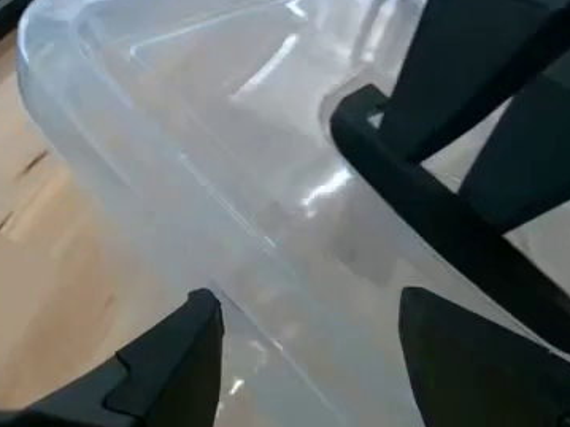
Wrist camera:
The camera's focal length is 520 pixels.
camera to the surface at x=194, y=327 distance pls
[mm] About 82 mm from the camera.
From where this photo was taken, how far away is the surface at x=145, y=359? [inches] Roughly 2.8 in.
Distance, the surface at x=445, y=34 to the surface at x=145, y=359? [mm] roughly 76 mm
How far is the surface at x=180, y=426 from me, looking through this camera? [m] Maybe 0.070 m.
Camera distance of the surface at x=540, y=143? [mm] It's roughly 132 mm from the lens.
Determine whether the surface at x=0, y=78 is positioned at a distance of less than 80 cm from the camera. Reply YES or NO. YES.
